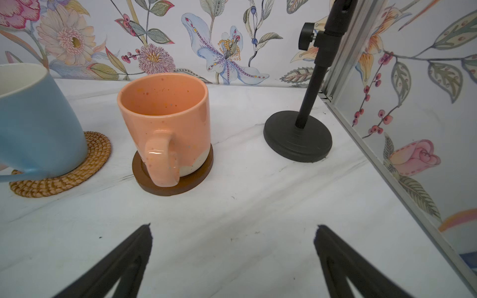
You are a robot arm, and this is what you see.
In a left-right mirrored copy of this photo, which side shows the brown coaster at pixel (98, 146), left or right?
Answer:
right
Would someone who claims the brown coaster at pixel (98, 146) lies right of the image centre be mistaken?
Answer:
yes
